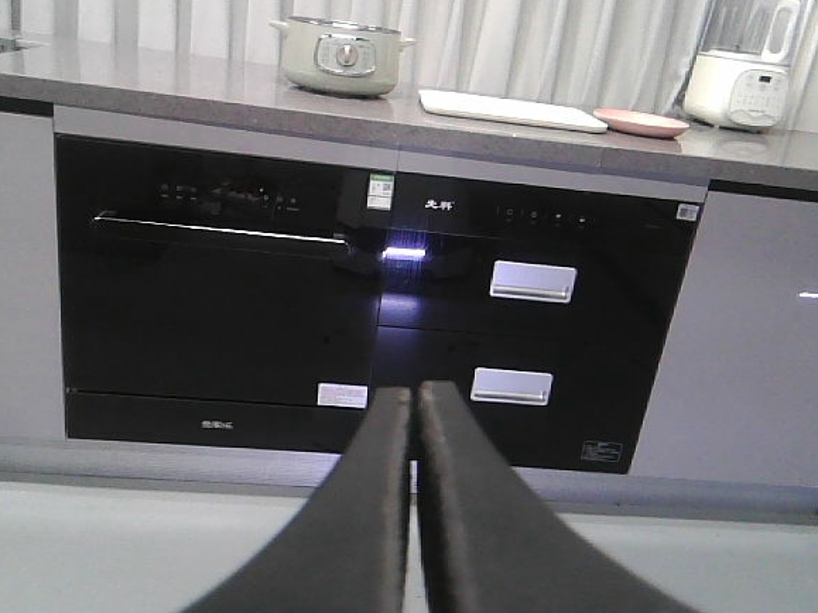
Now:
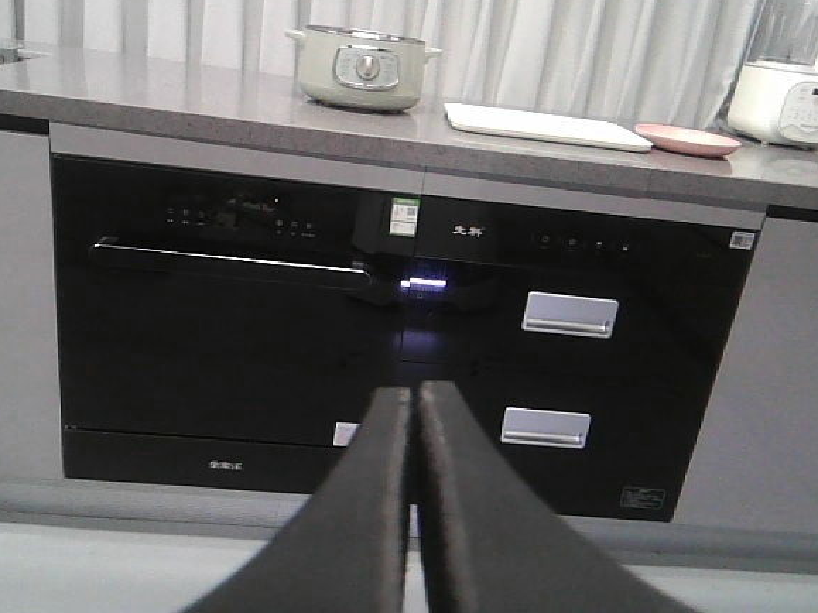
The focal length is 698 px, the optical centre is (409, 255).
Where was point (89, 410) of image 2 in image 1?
[90, 373]
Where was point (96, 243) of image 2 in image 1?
[97, 216]
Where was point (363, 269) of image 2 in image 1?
[344, 239]
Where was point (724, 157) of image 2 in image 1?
[674, 138]
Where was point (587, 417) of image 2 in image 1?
[549, 376]
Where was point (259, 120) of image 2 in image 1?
[247, 103]
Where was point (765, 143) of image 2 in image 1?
[717, 127]
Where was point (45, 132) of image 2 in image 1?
[50, 113]
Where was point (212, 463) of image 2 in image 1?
[205, 423]
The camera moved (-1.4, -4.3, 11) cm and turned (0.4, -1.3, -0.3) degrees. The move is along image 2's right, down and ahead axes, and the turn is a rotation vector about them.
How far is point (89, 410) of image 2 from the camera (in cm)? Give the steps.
In image 1: (90, 373)
Lens distortion: small
Corrected for the turn = (90, 373) rotated by (-0.4, 1.3, 0.3) degrees = (108, 375)
Parallax in y = 375 - 410 = -35 px
Pixels from centre = 375 - 255 = 120 px
Depth = (focal length * move down - pixels from centre * move ahead) / parallax = (698 * (-4.3) - 120 * 11) / (-35) = (-3001.4 - 1320) / (-35) = -4321.4 / (-35) = 123.5 cm
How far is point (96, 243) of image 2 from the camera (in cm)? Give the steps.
In image 1: (97, 216)
Lens distortion: small
Corrected for the turn = (97, 216) rotated by (-0.4, 1.3, 0.3) degrees = (116, 220)
Parallax in y = 220 - 243 = -23 px
Pixels from centre = 220 - 255 = -35 px
Depth = (focal length * move down - pixels from centre * move ahead) / parallax = (698 * (-4.3) - (-35) * 11) / (-23) = (-3001.4 - (-385)) / (-23) = -2616.4 / (-23) = 113.8 cm
